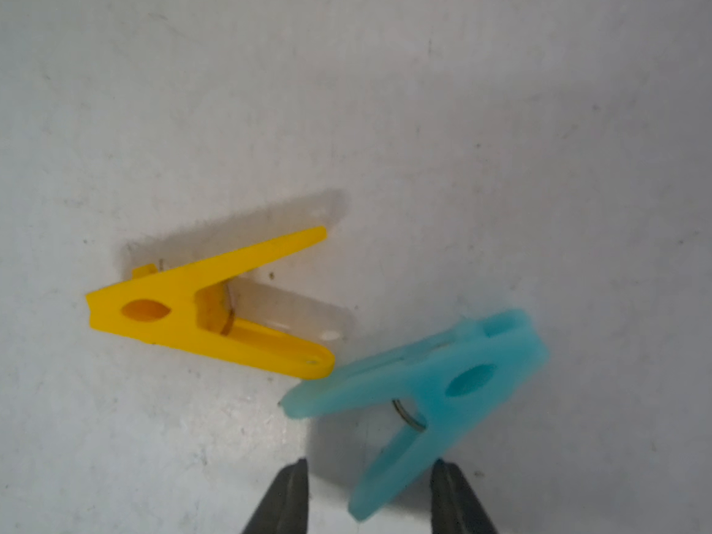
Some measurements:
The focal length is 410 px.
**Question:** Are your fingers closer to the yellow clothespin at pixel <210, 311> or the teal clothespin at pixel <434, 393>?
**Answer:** The teal clothespin

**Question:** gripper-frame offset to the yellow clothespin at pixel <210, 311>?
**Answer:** Left 3.7 cm, up 3.6 cm and forward 1.3 cm

